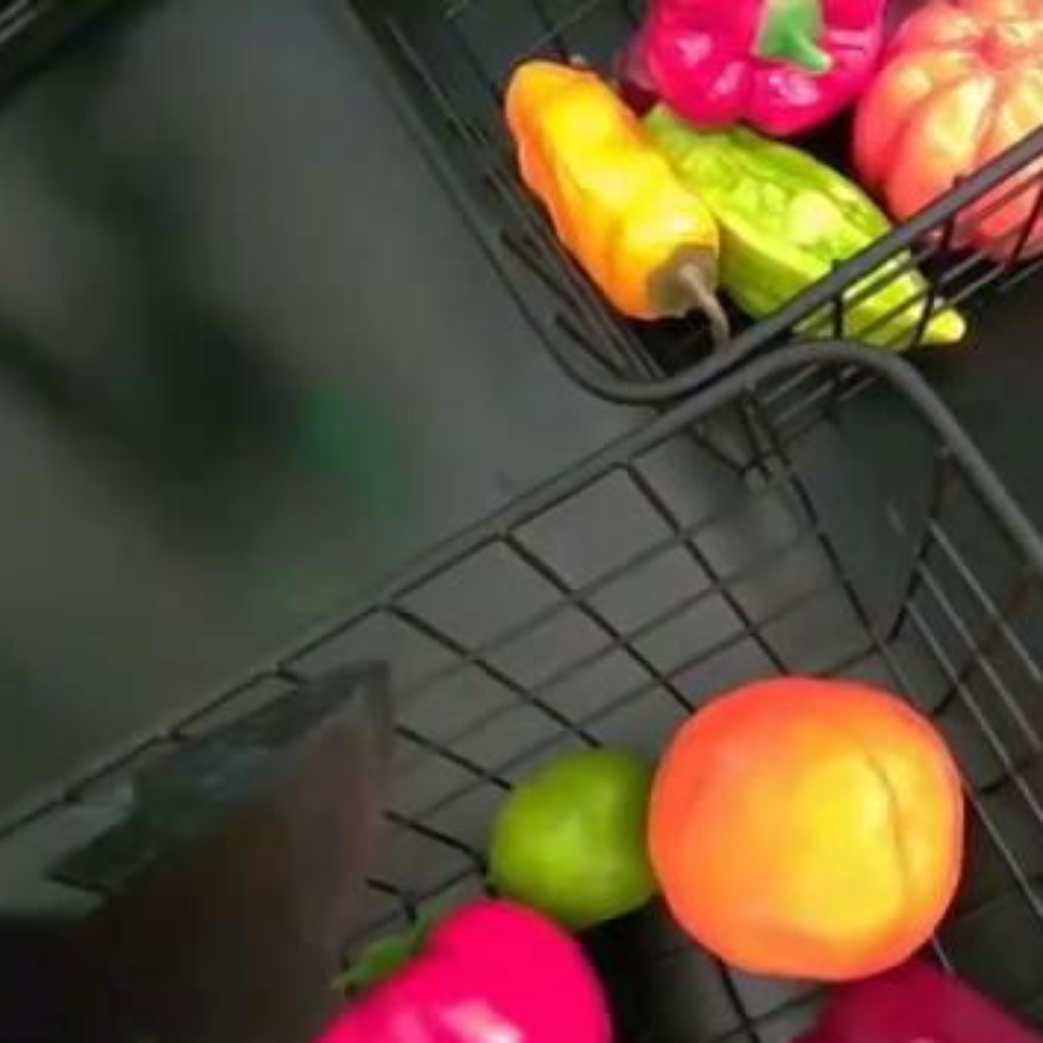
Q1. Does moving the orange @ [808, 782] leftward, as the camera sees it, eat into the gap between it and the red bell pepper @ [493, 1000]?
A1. yes

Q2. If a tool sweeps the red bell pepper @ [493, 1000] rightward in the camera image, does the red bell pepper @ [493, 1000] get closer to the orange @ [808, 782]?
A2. yes

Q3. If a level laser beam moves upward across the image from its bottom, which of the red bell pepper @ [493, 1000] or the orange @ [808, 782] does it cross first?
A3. the red bell pepper

